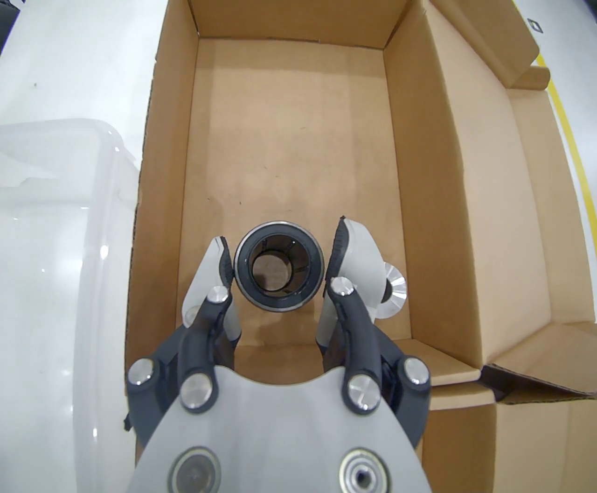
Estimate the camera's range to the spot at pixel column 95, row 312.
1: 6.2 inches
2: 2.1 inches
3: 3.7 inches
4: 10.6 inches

3

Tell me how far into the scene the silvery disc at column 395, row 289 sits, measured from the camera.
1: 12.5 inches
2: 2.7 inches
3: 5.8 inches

3

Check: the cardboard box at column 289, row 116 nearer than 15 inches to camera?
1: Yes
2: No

1

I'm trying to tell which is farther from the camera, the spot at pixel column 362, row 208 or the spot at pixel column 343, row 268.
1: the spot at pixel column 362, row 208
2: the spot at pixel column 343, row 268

1

